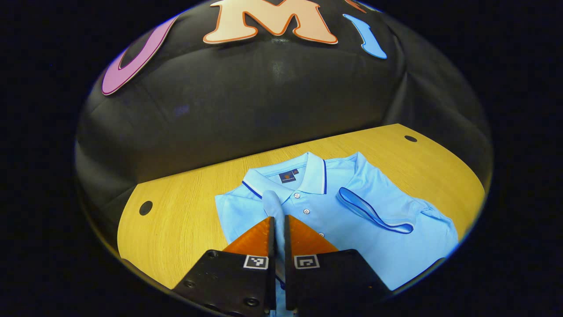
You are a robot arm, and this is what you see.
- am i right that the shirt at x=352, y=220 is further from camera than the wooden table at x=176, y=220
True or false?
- False.
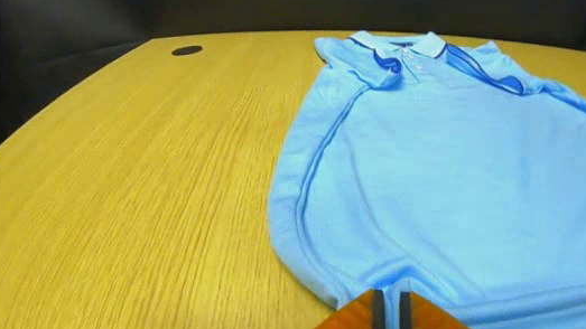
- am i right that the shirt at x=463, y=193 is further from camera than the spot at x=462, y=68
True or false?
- False.
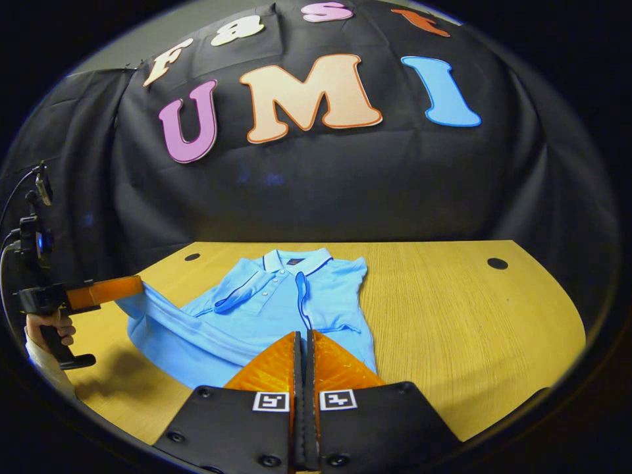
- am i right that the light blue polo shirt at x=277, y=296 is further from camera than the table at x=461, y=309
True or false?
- True.
